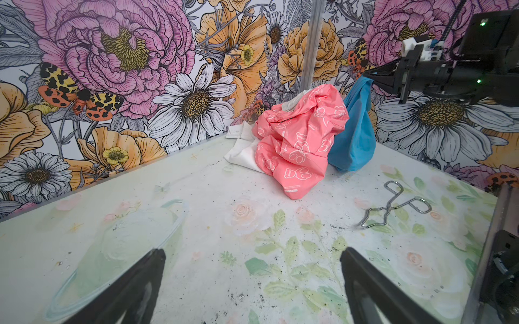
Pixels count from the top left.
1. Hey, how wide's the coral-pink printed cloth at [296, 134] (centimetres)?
27.3
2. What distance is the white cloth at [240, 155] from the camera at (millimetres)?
548
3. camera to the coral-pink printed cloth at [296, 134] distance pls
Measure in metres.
0.480
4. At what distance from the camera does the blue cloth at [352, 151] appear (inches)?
18.7
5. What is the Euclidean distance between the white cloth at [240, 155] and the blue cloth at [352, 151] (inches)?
12.0
